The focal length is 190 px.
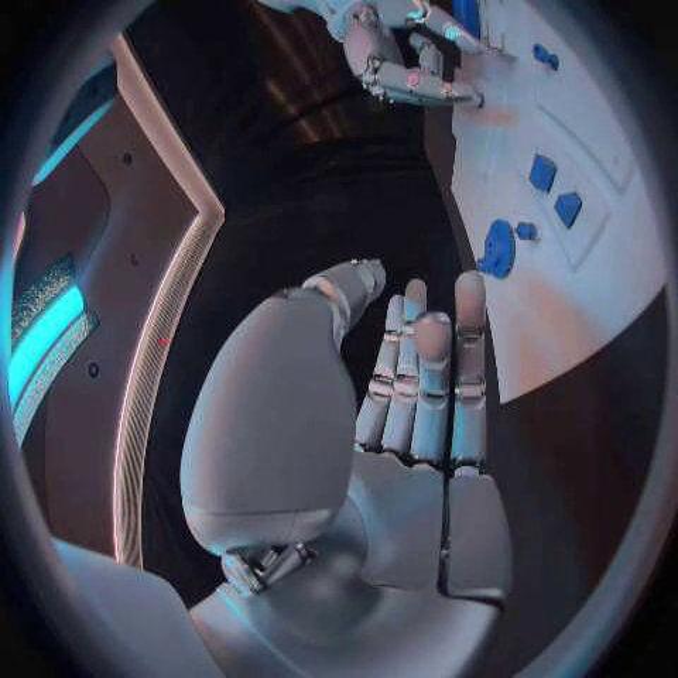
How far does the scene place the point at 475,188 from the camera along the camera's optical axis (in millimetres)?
228

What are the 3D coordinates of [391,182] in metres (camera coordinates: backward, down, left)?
(-0.918, -0.696, -0.281)

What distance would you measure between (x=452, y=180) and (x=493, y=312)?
25.6cm

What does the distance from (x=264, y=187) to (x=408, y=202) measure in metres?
1.073

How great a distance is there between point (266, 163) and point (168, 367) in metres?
1.394

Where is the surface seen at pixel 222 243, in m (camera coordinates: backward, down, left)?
(-1.275, -0.600, 0.935)

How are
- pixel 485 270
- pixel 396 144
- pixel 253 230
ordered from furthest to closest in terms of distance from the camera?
1. pixel 253 230
2. pixel 396 144
3. pixel 485 270

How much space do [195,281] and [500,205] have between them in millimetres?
1772

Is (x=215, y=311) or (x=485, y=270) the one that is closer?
(x=485, y=270)

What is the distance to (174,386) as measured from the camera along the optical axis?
3.342 ft

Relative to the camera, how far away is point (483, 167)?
187mm

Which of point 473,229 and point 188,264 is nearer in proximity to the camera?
point 473,229

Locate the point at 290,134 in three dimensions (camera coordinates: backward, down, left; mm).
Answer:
(-938, -1041, 326)

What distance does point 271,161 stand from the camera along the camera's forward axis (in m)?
1.083

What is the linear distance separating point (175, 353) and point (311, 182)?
4.493 feet

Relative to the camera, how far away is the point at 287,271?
3.113 ft

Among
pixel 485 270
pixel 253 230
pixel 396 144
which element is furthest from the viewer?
pixel 253 230

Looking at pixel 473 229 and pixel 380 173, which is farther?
pixel 380 173

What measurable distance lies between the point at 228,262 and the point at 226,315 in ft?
1.210

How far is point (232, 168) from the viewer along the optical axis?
1.134 m

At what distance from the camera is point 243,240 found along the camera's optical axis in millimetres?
1175

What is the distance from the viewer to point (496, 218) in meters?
0.185

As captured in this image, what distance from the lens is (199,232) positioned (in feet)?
4.217
